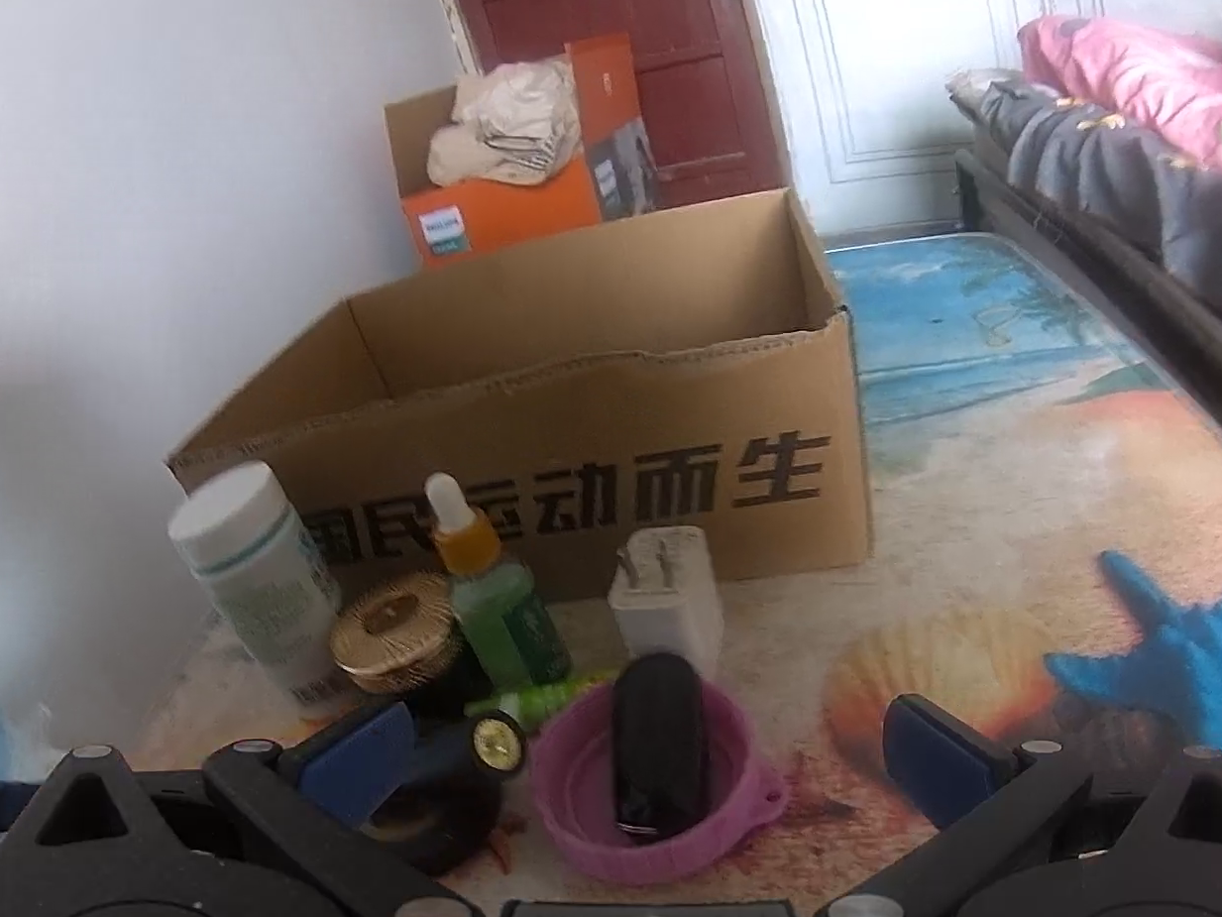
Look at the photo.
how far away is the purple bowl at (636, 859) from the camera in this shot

Approximately 189 millimeters.

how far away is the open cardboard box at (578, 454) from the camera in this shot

Approximately 260 millimeters.

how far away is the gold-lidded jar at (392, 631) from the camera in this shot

Approximately 254 millimeters.

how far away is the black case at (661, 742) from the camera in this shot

Approximately 211 millimeters.

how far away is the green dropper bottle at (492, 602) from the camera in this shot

Approximately 241 millimeters.

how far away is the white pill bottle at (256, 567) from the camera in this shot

Approximately 243 millimeters.

